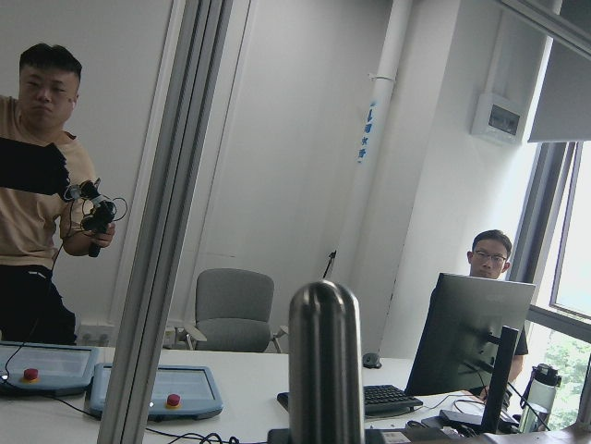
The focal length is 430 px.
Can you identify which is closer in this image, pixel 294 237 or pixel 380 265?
pixel 380 265

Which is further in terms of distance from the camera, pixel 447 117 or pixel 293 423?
pixel 447 117

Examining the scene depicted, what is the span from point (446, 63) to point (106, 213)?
1.973m

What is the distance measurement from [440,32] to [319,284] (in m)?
2.671

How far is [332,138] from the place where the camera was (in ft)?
9.636

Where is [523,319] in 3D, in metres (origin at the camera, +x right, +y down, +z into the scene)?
(0.708, 0.296, 1.337)

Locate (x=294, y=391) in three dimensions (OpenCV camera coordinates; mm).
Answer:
(-1, 47, 121)

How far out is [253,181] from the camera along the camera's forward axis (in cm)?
274.4

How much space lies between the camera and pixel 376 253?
2.597 metres

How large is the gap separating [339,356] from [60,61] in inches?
59.91

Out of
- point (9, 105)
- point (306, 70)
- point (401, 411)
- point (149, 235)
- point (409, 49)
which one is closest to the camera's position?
point (149, 235)

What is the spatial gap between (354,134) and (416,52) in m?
0.671

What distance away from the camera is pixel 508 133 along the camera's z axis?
2552mm

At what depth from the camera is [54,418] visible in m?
0.899

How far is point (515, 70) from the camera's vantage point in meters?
2.584

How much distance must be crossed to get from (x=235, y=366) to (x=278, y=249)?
157.9cm

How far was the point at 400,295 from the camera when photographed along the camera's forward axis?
2.464 metres

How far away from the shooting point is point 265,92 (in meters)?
2.696

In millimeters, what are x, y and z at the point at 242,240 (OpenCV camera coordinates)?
(-346, 100, 2772)

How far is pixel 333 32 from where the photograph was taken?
9.292 ft

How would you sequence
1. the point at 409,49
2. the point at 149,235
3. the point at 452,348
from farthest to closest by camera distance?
the point at 409,49, the point at 452,348, the point at 149,235

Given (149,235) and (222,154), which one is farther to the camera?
(222,154)

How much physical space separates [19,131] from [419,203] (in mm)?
1913
